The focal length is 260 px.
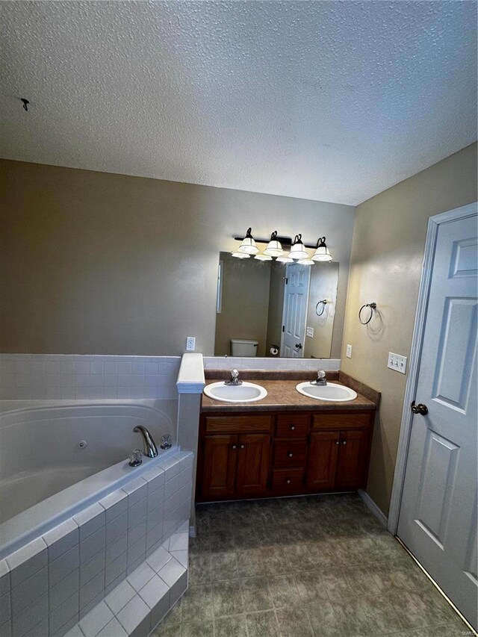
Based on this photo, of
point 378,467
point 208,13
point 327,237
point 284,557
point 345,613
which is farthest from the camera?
point 327,237

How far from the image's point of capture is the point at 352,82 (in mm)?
1049

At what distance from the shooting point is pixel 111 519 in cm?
114

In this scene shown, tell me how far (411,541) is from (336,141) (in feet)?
8.04

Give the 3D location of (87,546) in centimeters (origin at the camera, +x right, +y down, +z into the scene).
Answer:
(-62, 94, 106)

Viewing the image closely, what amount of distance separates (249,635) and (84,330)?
2.08 meters

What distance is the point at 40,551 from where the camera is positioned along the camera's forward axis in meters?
0.93

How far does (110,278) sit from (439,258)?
229cm

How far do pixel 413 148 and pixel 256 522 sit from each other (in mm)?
2530

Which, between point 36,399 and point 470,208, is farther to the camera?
point 36,399

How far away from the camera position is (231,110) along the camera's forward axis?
4.13 feet

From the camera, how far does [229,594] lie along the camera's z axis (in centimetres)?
133

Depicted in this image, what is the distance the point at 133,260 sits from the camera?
2115 millimetres

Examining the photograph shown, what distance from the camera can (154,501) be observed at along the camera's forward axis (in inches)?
52.9

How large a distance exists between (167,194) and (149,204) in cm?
17

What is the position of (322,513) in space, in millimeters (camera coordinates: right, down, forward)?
(611, 1430, 1893)

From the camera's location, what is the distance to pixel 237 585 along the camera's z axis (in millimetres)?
1369

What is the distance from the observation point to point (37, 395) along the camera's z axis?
6.68ft

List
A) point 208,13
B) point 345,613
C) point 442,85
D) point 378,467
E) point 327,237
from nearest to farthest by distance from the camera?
1. point 208,13
2. point 442,85
3. point 345,613
4. point 378,467
5. point 327,237

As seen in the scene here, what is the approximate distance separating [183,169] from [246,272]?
927 mm

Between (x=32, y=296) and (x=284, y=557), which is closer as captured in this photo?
(x=284, y=557)

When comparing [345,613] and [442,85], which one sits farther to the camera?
[345,613]

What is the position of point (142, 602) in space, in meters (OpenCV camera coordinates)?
(-0.43, 1.26, 1.15)
